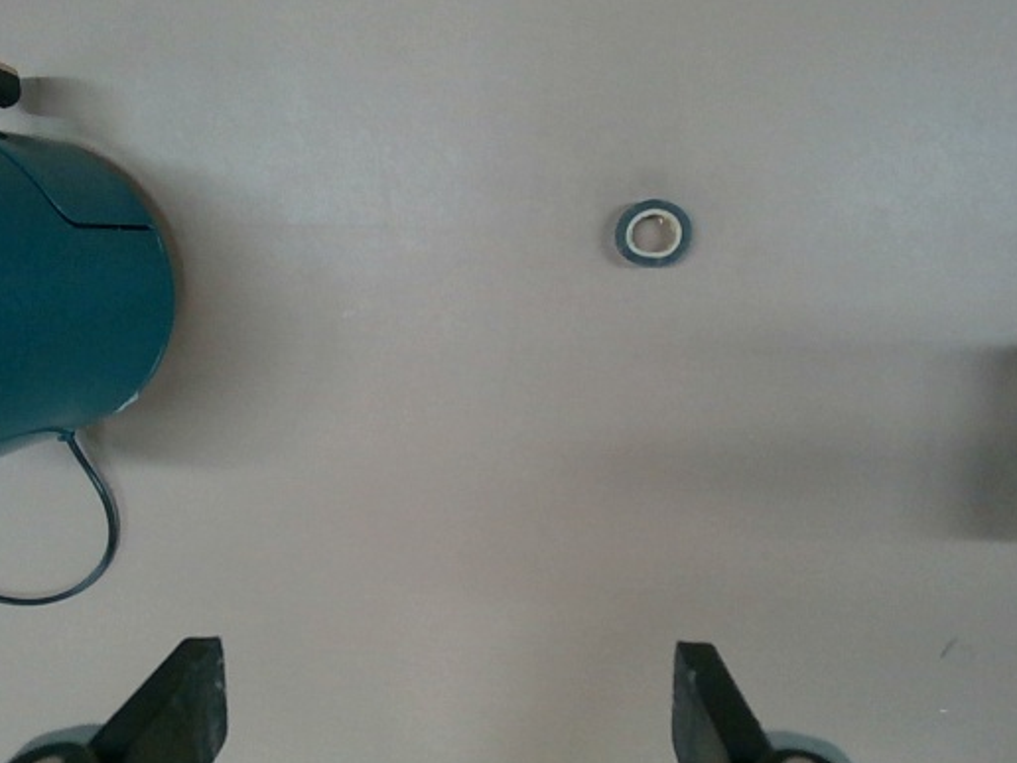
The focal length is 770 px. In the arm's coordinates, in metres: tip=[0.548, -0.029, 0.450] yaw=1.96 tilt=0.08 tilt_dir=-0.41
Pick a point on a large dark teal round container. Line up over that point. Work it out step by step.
Large dark teal round container: at (20, 300)
Going straight down, the gripper lands at: (518, 397)
Error right in the image ≈ -0.266 m
Error up in the image ≈ 0.086 m
Image right, in the arm's axes = (cos(yaw), sin(yaw)) = (cos(1.96), sin(1.96)) = (-0.379, 0.925)
Image up, in the arm's axes = (-sin(yaw), cos(yaw)) = (-0.925, -0.379)
Move = error right × image right + error up × image up = -0.266 × (-0.379, 0.925) + 0.086 × (-0.925, -0.379) = (0.021, -0.279) m
New position = tip + move = (0.548, -0.029) + (0.021, -0.279) = (0.569, -0.308) m
Length of the move = √(0.021² + (-0.279)²) = 0.280 m
Lined up before moving (within 0.02 m)? 0.280 ≥ 0.02, so no
